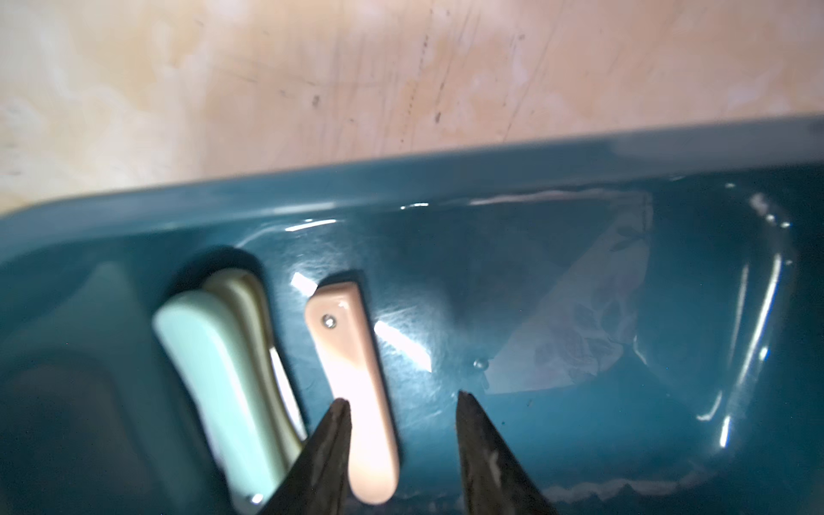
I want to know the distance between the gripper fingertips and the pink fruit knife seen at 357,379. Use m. 0.025 meters.
